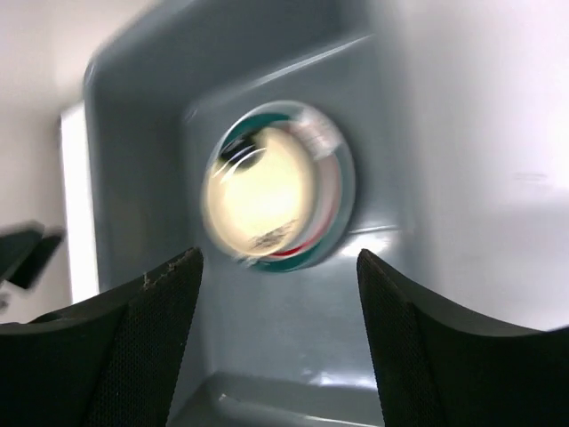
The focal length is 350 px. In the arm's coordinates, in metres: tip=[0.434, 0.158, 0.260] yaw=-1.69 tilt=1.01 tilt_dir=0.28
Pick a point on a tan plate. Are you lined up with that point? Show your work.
Tan plate: at (258, 206)
Where the gripper would land if it went straight down: (415, 234)
Offset right in the image ≈ -0.176 m
Offset up in the image ≈ 0.031 m
Image right, in the arm's axes = (cos(yaw), sin(yaw)) = (cos(-1.69), sin(-1.69)) = (-0.119, -0.993)
Image up, in the arm's axes = (-sin(yaw), cos(yaw)) = (0.993, -0.119)
Move = offset right · image right + offset up · image up = -0.176 · (-0.119, -0.993) + 0.031 · (0.993, -0.119) = (0.052, 0.171) m
New position = tip + move = (0.434, 0.158) + (0.052, 0.171) = (0.486, 0.329) m
Length of the move = √(0.052² + 0.171²) = 0.179 m
Lined up (within 0.02 m)? 0.179 ≥ 0.02, so no
